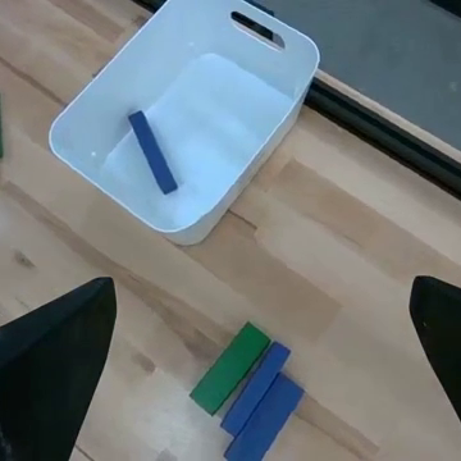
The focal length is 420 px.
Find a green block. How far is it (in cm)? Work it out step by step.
Pixel: (219, 382)
Edge pixels: (201, 405), (261, 330)
Size in pixels = sqrt((261 - 201)^2 + (405 - 330)^2) = 96 px
True size ≈ 7.4 cm
Distance from the camera = focal length * true size / size in pixels = 420 * 7.4 / 96 = 32.4 cm
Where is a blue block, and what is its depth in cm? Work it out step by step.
Pixel: (277, 356)
Edge pixels: (228, 431), (283, 346)
Size in pixels = sqrt((283 - 228)^2 + (431 - 346)^2) = 101 px
True size ≈ 7.5 cm
Distance from the camera = focal length * true size / size in pixels = 420 * 7.5 / 101 = 31.2 cm
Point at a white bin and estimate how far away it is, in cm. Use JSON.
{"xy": [217, 85], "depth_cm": 40.8}
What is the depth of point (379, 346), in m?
0.339
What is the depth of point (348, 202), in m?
0.374
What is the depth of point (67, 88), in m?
0.420
